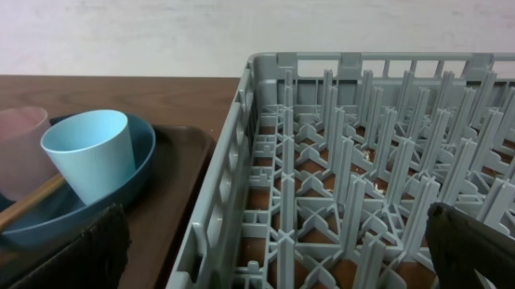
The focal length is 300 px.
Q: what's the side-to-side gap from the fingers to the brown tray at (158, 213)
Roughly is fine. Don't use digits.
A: Left one hundred twenty millimetres.
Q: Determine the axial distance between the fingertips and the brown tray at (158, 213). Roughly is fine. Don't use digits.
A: One hundred seventy-seven millimetres.
